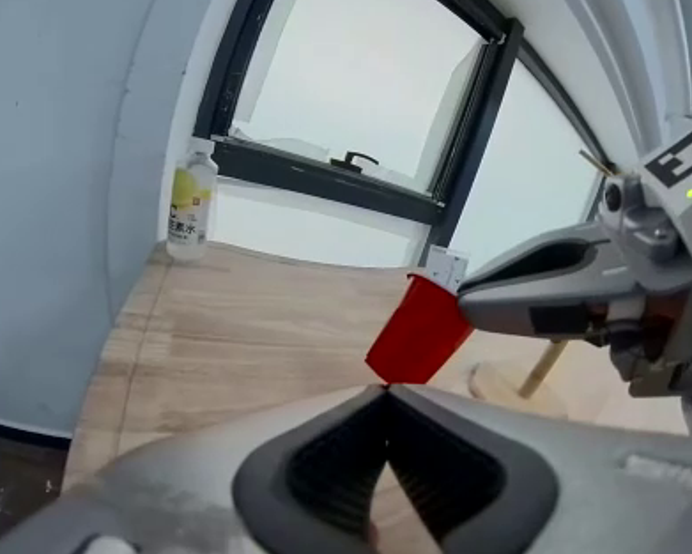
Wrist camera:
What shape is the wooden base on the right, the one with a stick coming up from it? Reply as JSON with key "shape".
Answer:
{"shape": "round"}
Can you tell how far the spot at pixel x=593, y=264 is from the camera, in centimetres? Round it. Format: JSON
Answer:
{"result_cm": 11}
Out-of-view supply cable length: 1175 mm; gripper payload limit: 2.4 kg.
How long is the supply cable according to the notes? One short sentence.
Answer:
The supply cable is 1175 mm long.
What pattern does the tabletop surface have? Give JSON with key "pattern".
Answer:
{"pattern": "wood grain"}
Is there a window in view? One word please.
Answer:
Yes
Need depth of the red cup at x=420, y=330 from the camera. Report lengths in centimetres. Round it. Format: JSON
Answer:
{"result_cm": 18}
